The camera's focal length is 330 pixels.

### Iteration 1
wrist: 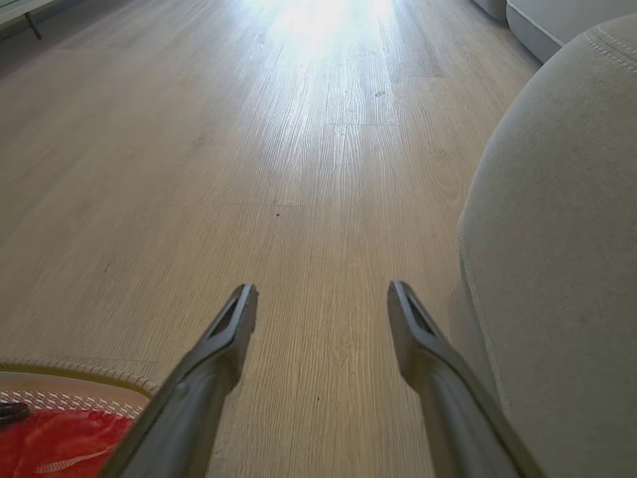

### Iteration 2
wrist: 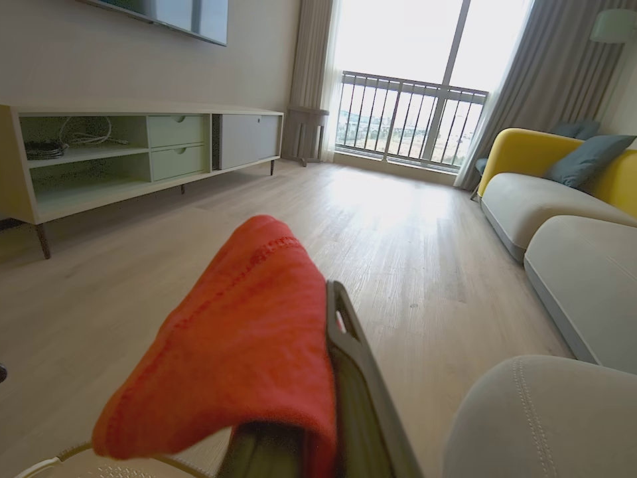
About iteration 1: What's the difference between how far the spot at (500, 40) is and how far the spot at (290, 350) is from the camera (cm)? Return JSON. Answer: {"estimate_cm": 75.0}
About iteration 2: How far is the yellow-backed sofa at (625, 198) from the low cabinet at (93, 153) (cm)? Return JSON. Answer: {"estimate_cm": 255.7}
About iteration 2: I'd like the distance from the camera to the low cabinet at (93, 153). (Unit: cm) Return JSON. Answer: {"estimate_cm": 121.4}
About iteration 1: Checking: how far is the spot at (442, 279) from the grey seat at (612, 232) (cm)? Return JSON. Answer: {"estimate_cm": 32.0}
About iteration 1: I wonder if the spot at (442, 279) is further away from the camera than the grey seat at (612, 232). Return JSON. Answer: {"estimate": true}
